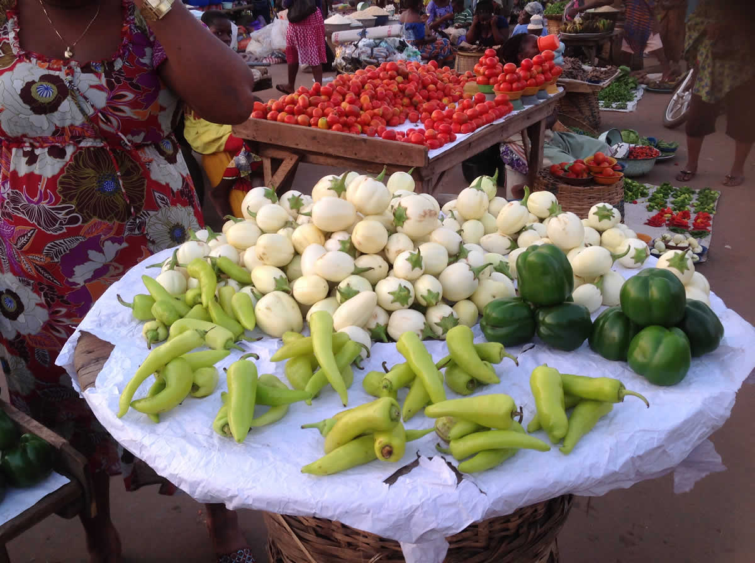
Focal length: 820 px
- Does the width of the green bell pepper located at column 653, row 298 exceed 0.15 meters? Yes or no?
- no
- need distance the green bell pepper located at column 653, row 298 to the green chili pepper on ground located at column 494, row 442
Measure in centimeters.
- 29.1 centimeters
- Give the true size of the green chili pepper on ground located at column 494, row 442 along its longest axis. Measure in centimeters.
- 12.2 centimeters
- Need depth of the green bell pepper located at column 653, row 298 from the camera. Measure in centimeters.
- 107.3 centimeters
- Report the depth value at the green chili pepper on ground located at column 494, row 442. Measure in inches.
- 39.1 inches
